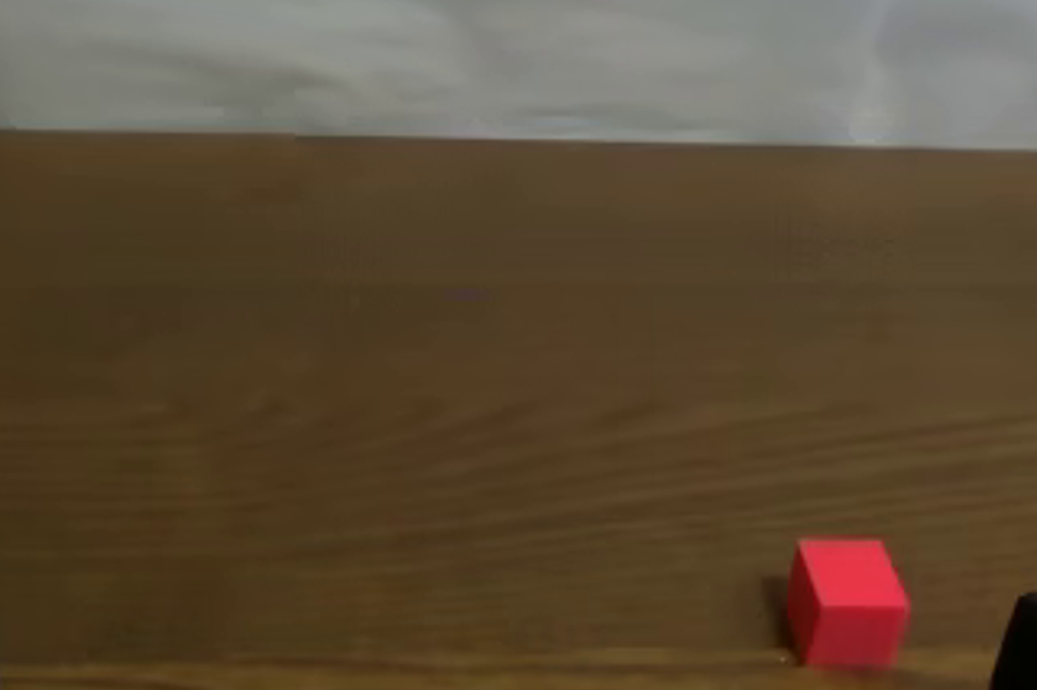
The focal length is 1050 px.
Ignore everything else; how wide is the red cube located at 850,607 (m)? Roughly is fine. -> 0.03
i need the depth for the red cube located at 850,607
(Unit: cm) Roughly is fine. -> 30
